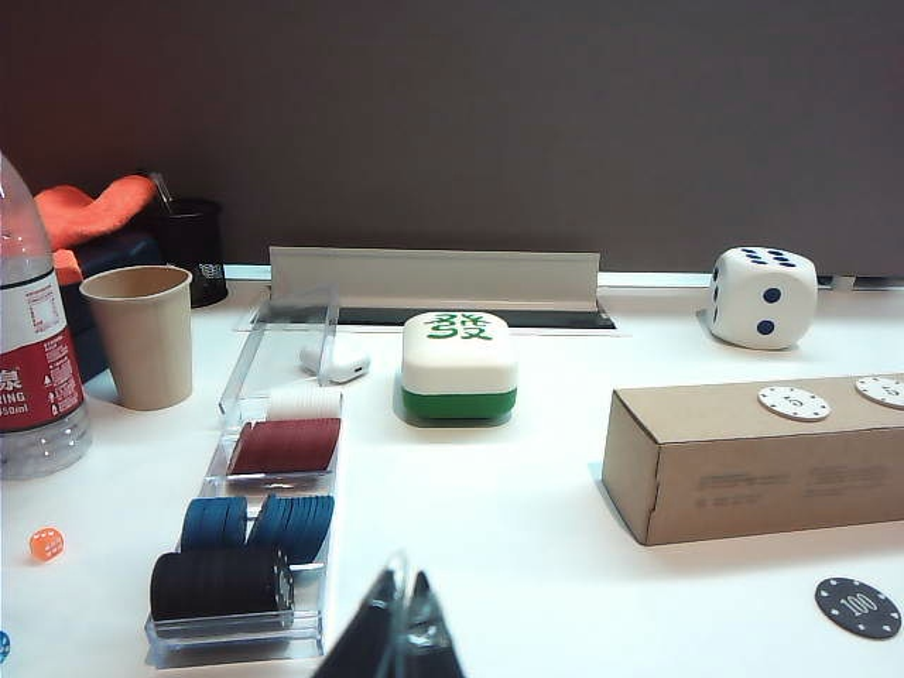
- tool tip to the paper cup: 43.0 centimetres
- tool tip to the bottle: 37.7 centimetres
